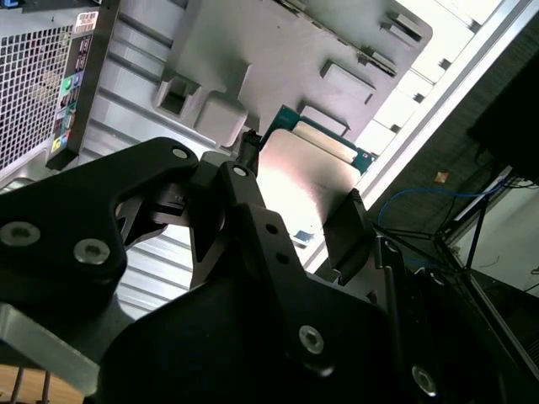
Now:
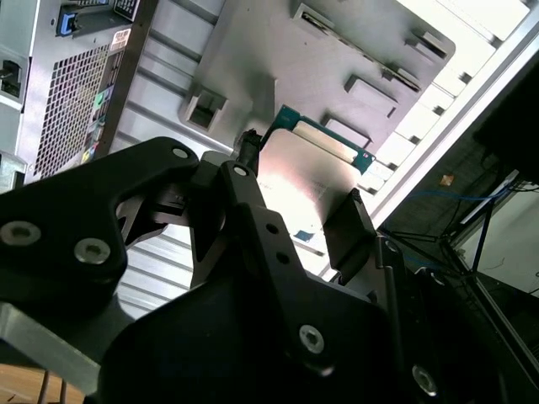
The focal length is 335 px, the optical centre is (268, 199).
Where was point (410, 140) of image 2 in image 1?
[390, 128]
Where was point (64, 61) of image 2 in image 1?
[15, 37]
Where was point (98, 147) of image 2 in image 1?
[71, 136]
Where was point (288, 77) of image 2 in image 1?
[262, 63]
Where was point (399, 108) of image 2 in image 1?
[376, 94]
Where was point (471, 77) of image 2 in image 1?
[450, 63]
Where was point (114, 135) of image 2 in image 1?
[86, 124]
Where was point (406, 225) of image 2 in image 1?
[400, 222]
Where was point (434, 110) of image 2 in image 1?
[414, 98]
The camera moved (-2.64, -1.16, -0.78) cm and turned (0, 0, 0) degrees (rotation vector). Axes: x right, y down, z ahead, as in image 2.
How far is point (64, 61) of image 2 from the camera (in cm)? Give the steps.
Same point in image 1: (15, 37)
Lens distortion: small
Without the rotation = (15, 37) rotated by (0, 0, 0) degrees = (15, 37)
Disparity in x = 15 - 64 = -49 px
Pixels from centre = 15 - 268 = -253 px
Depth = (focal length · move right - pixels from centre · move ahead) / disparity = (335 · (-2.64) - (-253) · (-0.78)) / (-49) = (-884.4 - 197.34) / (-49) = -1081.74 / (-49) = 22.1 cm
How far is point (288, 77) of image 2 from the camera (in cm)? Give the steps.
Same point in image 1: (262, 63)
Lens distortion: small
Without the rotation = (262, 63) rotated by (0, 0, 0) degrees = (262, 63)
Disparity in x = 262 - 288 = -26 px
Pixels from centre = 262 - 268 = -6 px
Depth = (focal length · move right - pixels from centre · move ahead) / disparity = (335 · (-2.64) - (-6) · (-0.78)) / (-26) = (-884.4 - 4.68) / (-26) = -889.08 / (-26) = 34.2 cm
